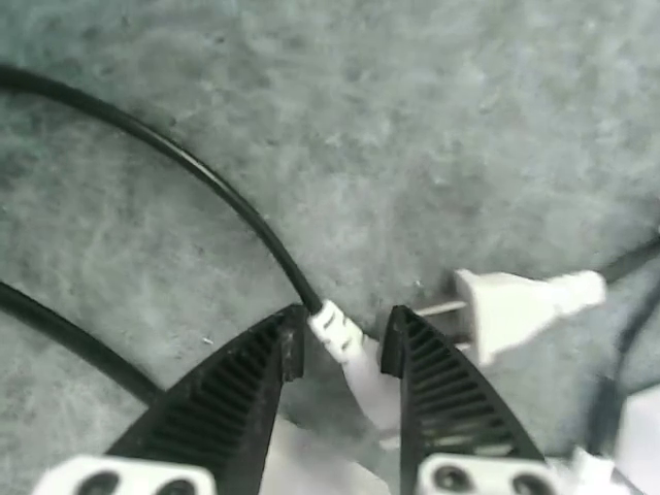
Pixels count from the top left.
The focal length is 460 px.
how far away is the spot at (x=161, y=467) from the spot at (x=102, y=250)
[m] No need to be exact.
0.06
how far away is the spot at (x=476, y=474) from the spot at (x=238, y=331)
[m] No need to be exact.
0.07
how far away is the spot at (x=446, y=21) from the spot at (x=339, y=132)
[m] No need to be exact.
0.03
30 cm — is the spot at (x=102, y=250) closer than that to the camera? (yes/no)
Yes.
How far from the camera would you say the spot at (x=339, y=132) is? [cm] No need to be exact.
11
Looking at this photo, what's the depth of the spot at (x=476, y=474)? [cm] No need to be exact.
7
